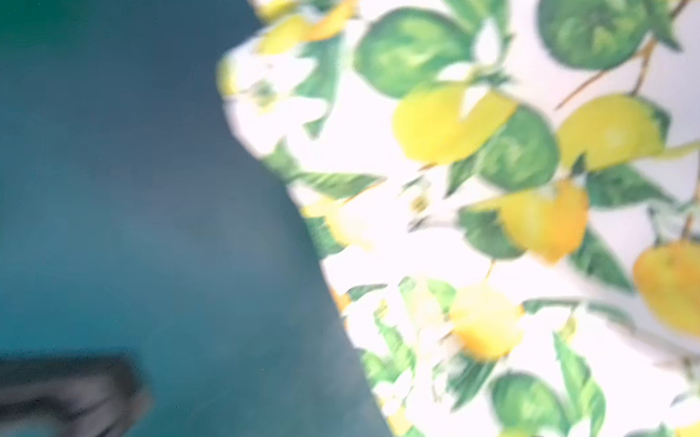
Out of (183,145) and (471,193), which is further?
(183,145)

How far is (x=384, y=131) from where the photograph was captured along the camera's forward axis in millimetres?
128

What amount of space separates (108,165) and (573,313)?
8.43 inches

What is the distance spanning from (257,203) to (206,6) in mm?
70

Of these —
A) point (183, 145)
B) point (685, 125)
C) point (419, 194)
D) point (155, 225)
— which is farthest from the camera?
point (155, 225)

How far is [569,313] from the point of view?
0.12 meters

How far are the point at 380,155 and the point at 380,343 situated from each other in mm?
65

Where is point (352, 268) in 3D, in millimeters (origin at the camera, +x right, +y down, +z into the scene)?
(2, 16, 157)

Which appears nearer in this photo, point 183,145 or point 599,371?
point 599,371

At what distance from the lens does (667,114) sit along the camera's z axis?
0.300ft

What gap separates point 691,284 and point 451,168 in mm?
65

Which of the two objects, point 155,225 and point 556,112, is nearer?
point 556,112

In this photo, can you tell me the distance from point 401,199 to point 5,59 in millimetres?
233

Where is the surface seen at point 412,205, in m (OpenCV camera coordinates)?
(0.020, -0.004, 0.134)

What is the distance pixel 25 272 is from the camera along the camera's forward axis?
1.002 feet

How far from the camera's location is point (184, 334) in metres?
0.24

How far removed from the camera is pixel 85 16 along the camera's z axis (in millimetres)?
210

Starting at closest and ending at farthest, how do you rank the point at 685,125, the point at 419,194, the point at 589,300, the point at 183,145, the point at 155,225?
the point at 685,125 < the point at 589,300 < the point at 419,194 < the point at 183,145 < the point at 155,225

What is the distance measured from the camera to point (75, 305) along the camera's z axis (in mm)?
284

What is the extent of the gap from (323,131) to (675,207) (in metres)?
0.10

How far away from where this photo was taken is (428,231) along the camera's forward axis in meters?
0.14

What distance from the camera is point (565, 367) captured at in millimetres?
117

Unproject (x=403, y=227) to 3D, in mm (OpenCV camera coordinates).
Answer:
(18, 2, 138)
